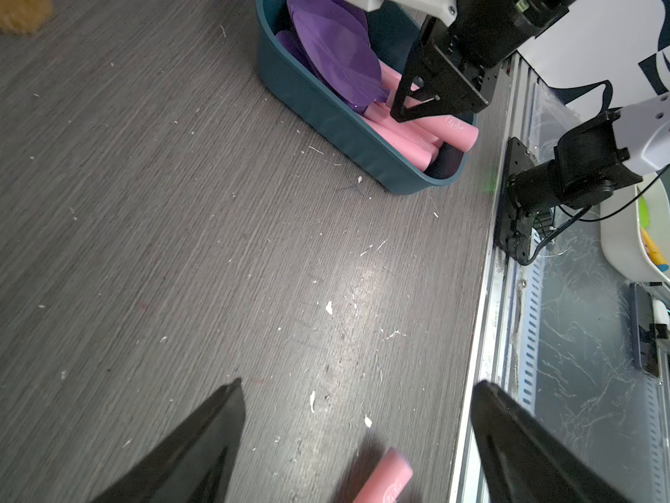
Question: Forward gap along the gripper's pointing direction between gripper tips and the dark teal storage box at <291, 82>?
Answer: 8.9 inches.

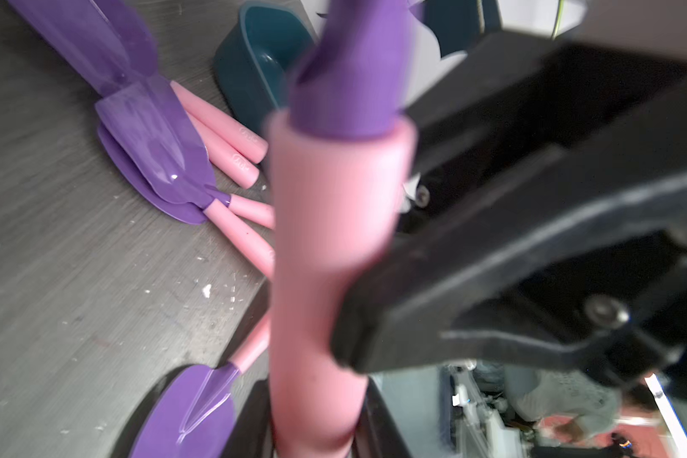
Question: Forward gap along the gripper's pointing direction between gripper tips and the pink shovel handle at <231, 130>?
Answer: 9.0 inches.

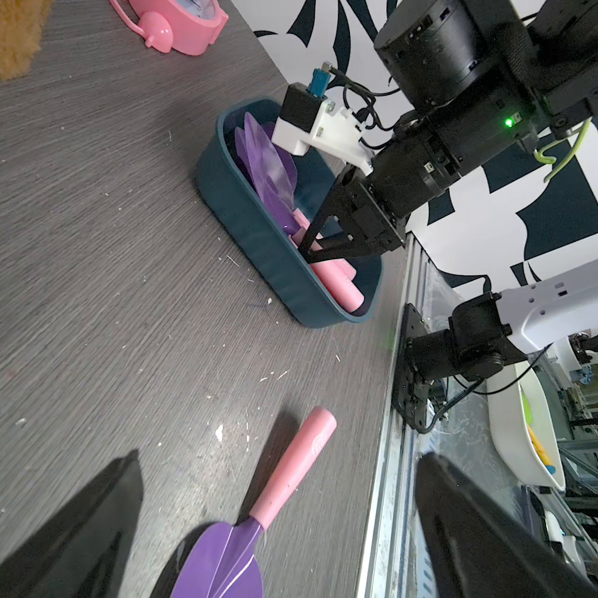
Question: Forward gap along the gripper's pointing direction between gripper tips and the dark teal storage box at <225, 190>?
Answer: 10.0 inches.

